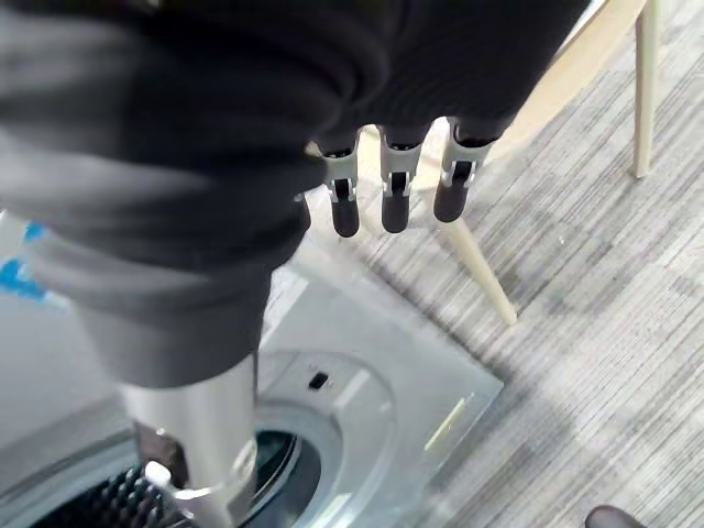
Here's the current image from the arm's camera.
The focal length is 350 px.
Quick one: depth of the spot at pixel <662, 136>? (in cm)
Approx. 63.9 centimetres
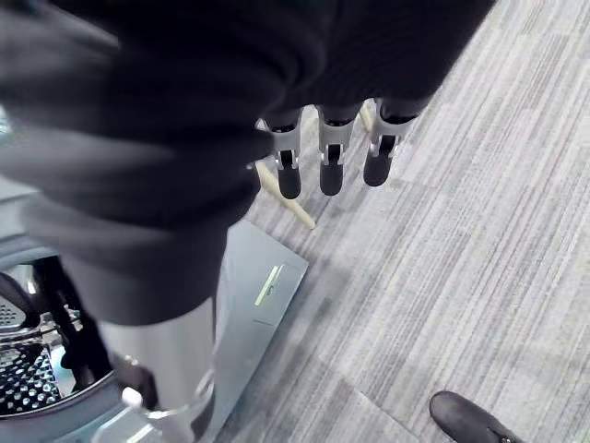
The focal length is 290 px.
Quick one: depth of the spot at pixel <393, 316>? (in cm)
Approx. 62.6 centimetres
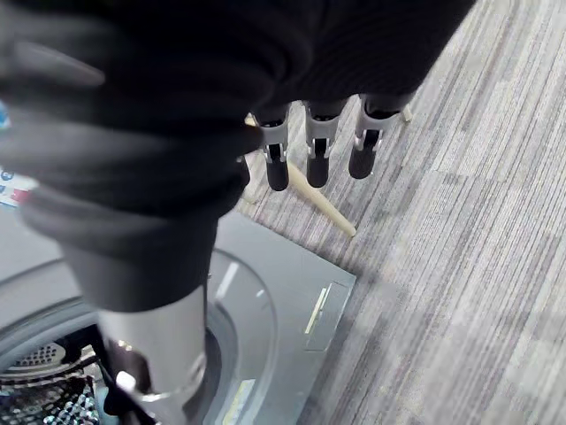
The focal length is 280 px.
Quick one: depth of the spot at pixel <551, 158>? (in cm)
Approx. 54.4 centimetres
